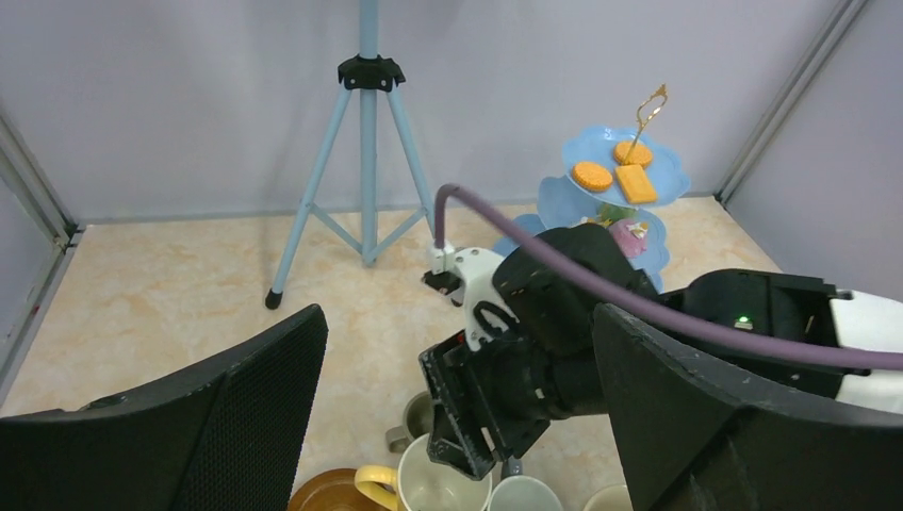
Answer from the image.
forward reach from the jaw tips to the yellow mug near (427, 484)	31 millimeters
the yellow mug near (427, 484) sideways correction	left: 30 millimeters
